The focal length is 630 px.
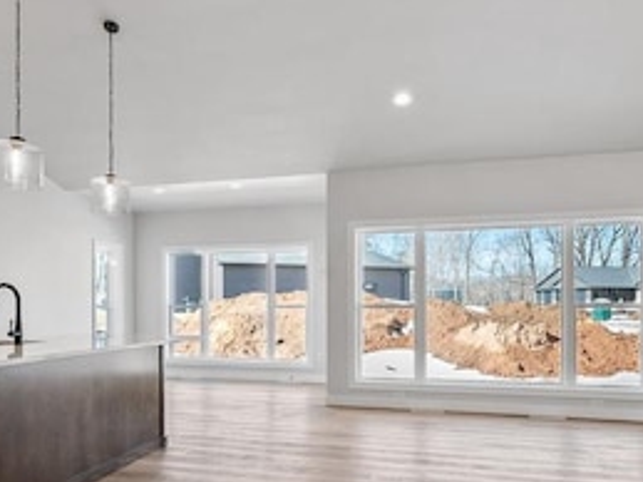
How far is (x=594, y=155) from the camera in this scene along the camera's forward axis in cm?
682

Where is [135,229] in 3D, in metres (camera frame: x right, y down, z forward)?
(-3.01, -0.13, 9.97)

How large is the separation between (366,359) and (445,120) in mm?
2748

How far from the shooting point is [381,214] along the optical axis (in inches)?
286

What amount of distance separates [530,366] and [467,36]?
11.8 feet

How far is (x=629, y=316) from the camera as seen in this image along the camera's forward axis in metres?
6.70

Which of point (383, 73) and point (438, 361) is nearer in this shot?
point (383, 73)

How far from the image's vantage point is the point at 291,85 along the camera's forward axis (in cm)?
568

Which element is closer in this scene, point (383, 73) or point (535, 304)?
point (383, 73)

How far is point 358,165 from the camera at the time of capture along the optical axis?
723 centimetres

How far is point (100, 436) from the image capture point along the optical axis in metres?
3.86

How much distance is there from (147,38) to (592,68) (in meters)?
3.47

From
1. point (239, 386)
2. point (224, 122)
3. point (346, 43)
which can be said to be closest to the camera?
point (346, 43)

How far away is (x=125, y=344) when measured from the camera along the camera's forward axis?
430 centimetres

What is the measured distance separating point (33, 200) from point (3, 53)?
2317 mm

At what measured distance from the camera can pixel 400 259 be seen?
7338mm

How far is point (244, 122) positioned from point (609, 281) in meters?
4.03

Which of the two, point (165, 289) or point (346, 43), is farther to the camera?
point (165, 289)

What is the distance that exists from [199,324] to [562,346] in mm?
5322

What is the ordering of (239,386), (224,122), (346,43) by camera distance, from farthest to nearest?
(239,386) → (224,122) → (346,43)

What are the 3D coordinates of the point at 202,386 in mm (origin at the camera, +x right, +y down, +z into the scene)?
(-1731, 2103, 8716)

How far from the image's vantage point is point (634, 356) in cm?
664

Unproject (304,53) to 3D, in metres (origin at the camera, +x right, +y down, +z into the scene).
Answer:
(-0.17, -1.43, 5.24)
